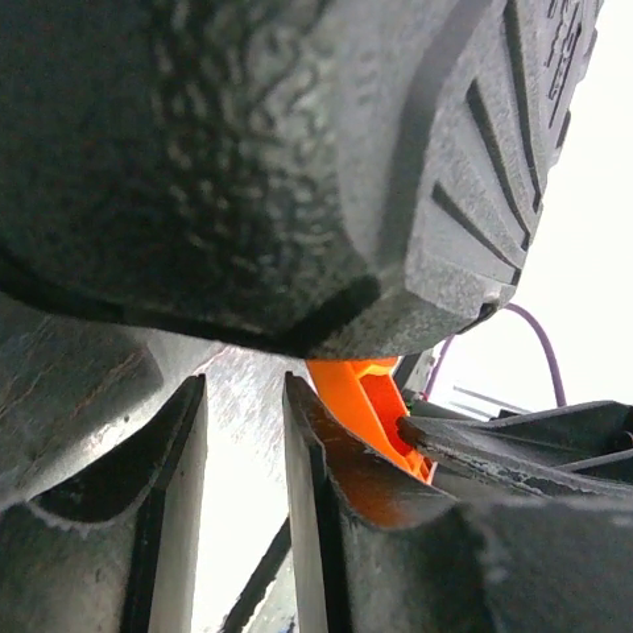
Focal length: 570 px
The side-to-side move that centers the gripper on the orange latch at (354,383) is 0.024 m to the right.
